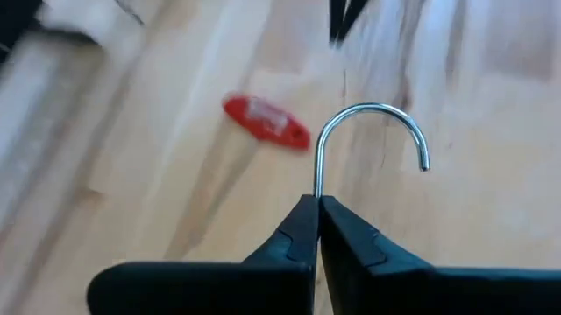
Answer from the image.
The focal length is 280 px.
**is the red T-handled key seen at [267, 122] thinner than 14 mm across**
no

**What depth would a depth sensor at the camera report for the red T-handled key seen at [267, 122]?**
The camera is 206 mm from the red T-handled key seen at [267, 122].

